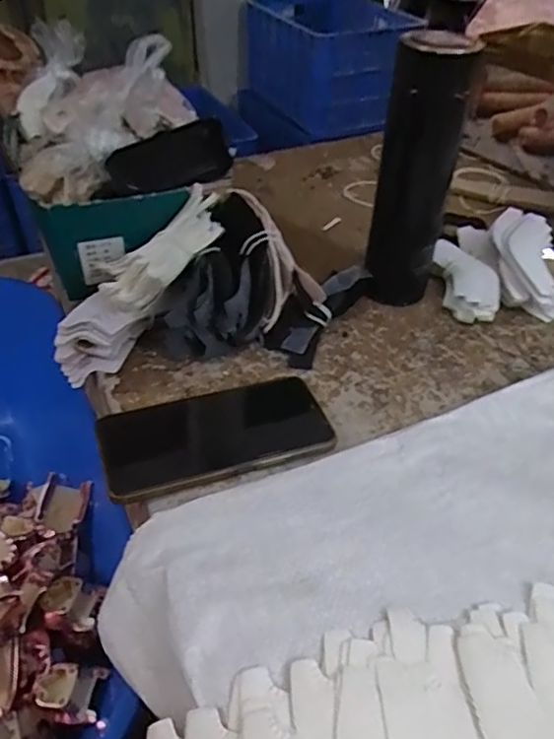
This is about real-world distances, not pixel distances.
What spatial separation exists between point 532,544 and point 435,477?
0.240 feet

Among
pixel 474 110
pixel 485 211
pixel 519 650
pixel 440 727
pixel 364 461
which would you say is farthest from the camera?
pixel 474 110

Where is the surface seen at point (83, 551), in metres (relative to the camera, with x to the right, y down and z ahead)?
(-0.176, 0.165, 0.523)

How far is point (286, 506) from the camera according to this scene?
379mm

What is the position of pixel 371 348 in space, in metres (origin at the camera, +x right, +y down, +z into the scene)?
(0.085, -0.019, 0.518)

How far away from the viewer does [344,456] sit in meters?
0.414

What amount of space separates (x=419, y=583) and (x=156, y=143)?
1.390 ft

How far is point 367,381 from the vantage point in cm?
48.4

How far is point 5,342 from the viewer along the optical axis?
2.645ft

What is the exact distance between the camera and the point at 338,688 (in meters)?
0.294

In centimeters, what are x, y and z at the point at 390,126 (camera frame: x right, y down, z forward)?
(9.6, -20.5, 48.6)

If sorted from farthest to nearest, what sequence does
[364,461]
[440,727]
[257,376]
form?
[257,376], [364,461], [440,727]

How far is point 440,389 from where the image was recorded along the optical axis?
1.578 ft

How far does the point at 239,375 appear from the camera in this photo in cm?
48.2

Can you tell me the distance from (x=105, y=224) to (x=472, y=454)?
362mm

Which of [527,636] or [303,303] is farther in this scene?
[303,303]

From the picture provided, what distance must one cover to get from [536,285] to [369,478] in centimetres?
28.3

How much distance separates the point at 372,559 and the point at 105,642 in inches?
6.64

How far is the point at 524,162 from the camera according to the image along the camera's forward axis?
2.606 ft

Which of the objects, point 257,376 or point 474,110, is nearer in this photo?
point 257,376

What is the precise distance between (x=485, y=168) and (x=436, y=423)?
1.689ft

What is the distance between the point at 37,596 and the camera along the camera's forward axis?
0.447 metres

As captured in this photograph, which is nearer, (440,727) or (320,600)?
(440,727)
